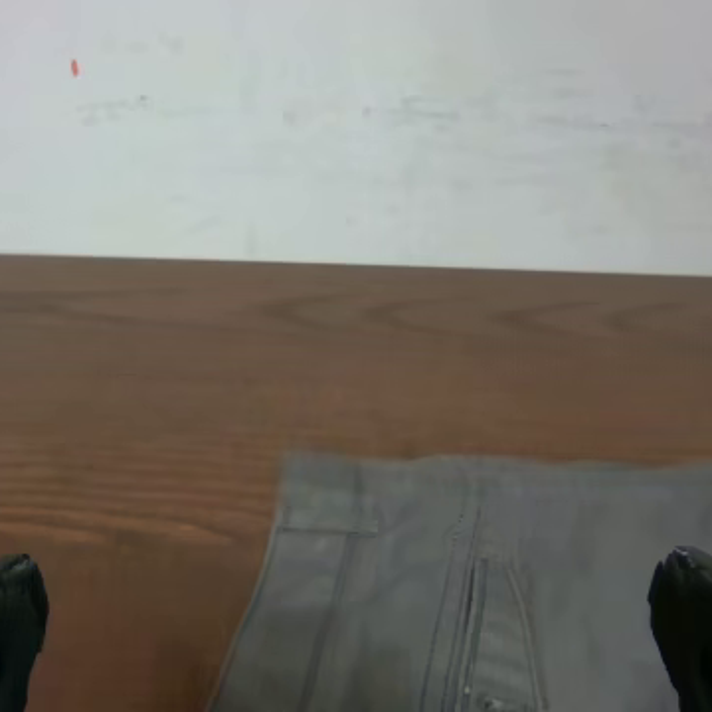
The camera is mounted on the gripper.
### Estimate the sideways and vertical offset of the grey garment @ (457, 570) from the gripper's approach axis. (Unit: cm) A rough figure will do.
right by 5 cm and down by 15 cm

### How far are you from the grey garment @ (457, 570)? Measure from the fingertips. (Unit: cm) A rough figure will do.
~23 cm

